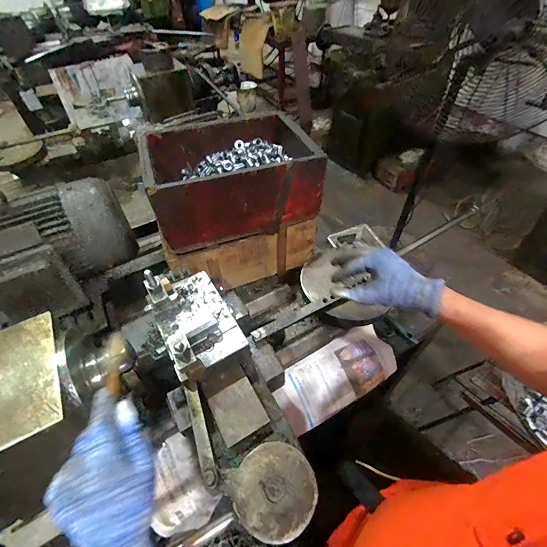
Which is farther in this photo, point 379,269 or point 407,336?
point 407,336

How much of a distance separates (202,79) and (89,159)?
518 mm

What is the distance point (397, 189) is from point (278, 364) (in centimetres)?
212.7

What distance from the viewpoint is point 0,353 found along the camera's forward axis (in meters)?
0.36

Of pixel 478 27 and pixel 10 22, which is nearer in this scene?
pixel 478 27

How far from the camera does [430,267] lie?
210.6 centimetres

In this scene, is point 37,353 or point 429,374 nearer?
point 37,353

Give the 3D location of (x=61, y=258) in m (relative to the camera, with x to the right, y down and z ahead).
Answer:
(-0.388, -0.027, 0.551)

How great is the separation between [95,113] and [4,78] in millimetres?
1616

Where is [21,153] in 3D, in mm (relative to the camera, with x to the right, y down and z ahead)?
(-876, -418, 1046)

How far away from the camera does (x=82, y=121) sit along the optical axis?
3.423 ft

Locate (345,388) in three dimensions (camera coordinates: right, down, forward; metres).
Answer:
(0.145, 0.232, 0.608)

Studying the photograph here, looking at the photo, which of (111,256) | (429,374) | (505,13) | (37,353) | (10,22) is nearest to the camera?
(37,353)

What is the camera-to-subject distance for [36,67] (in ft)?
6.78

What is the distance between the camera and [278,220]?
0.65 m

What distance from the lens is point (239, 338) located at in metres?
0.48

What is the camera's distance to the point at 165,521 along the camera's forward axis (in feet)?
1.68

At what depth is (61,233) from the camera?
1.857 feet

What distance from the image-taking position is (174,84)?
107.6cm

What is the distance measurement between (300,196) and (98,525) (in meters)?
0.59

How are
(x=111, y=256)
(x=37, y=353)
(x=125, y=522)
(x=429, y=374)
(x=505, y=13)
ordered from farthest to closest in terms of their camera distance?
(x=429, y=374)
(x=505, y=13)
(x=111, y=256)
(x=37, y=353)
(x=125, y=522)

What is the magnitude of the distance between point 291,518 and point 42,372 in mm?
334

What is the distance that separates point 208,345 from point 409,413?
115.2 cm
